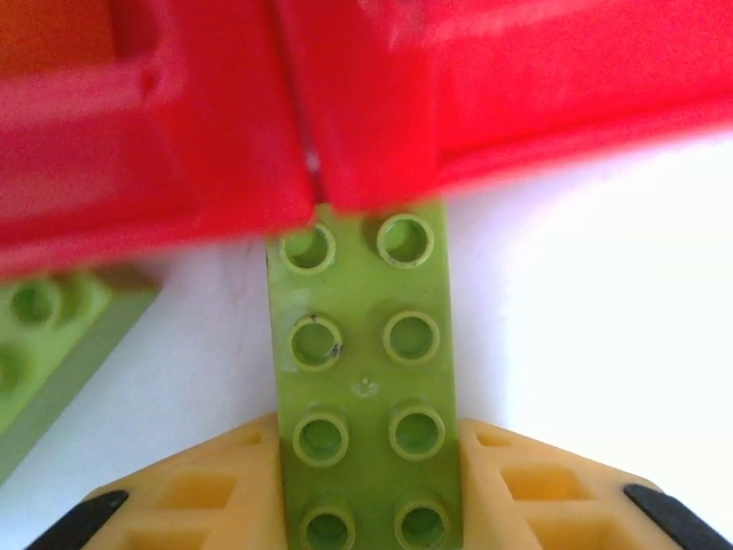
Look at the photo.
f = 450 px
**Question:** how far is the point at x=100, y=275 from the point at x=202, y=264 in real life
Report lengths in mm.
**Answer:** 20mm

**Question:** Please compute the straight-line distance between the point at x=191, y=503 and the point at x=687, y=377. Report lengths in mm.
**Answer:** 103mm

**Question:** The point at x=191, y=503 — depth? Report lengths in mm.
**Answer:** 69mm

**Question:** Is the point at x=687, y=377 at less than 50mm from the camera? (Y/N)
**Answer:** N

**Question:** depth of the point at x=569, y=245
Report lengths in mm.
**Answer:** 97mm

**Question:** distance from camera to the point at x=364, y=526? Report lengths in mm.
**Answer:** 79mm

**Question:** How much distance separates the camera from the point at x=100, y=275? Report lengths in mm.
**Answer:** 80mm

